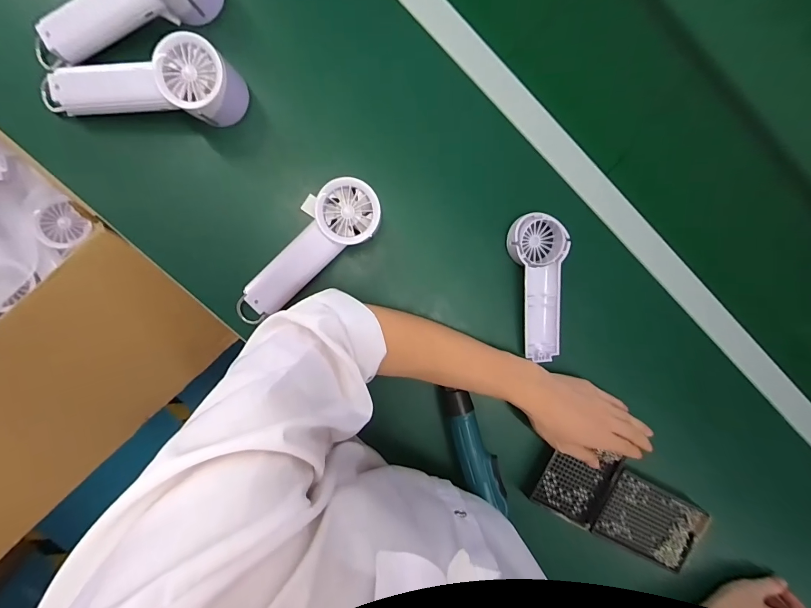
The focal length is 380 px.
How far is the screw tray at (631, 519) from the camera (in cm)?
47.8
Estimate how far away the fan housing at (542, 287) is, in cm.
44.1
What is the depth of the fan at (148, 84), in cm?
36.8
